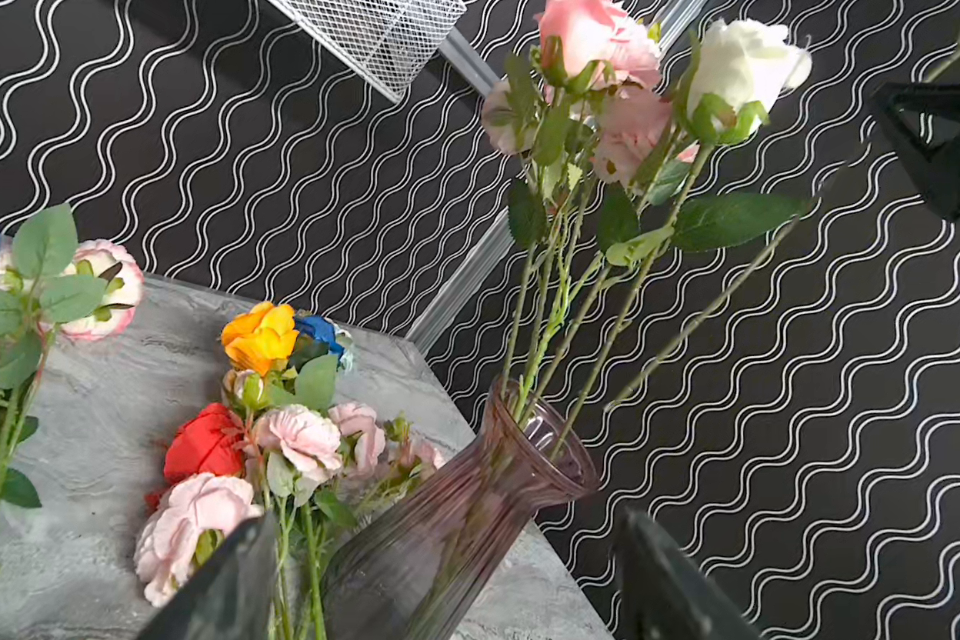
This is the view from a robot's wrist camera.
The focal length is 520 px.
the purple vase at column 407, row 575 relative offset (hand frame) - 1 inch to the left, 10 inches down, 7 inches forward.
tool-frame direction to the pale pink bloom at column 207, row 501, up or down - In the end effector's frame, pointing straight at the pale pink bloom at column 207, row 501 requires the gripper to move down.
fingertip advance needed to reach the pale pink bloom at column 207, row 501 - 7 inches.
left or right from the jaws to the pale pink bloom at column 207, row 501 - Left.
